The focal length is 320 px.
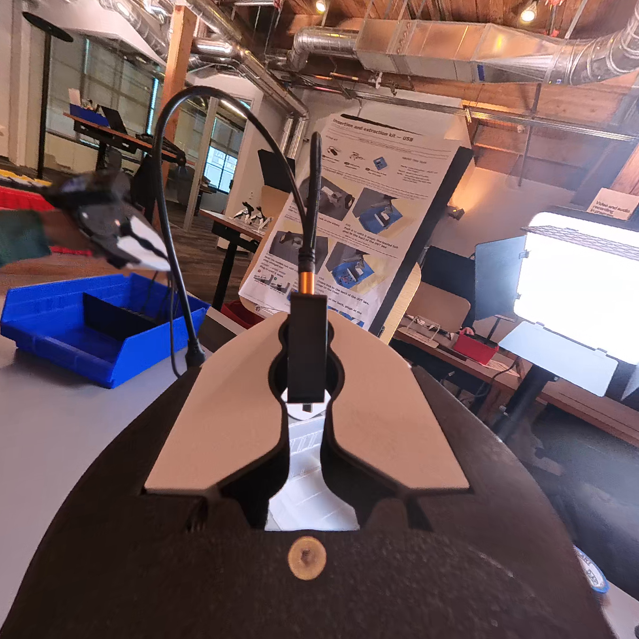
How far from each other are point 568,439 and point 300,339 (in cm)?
232.7

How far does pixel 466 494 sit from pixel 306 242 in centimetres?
9.3

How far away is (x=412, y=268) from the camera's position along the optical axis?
23.88 inches

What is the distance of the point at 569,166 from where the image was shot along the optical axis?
4797mm

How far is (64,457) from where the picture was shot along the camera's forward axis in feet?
1.23

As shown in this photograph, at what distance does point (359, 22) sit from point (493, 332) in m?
4.26

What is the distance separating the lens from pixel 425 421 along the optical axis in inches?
3.06

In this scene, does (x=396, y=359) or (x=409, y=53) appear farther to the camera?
(x=409, y=53)

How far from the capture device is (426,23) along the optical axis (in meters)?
3.03

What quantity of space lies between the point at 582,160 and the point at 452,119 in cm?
184.9

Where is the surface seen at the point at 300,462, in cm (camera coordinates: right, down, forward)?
(-3.1, 24.1, 51.7)

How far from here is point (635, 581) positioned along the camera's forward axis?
64.81 inches

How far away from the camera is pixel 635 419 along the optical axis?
1.71m

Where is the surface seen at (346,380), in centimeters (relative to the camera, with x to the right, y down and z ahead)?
(0.8, 1.8, 9.0)

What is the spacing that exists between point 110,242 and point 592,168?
5.89 m

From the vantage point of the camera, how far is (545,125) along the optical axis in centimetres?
393.2

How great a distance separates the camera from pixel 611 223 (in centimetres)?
41.9

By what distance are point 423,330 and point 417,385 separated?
2.01 m

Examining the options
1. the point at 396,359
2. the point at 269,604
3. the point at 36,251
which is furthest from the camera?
the point at 36,251

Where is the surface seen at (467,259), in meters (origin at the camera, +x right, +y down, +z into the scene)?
(0.723, -0.285, 1.607)

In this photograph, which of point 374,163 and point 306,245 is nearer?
point 306,245

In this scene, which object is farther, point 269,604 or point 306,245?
point 306,245

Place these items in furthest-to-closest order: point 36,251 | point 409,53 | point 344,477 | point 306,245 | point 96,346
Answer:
1. point 409,53
2. point 96,346
3. point 36,251
4. point 306,245
5. point 344,477
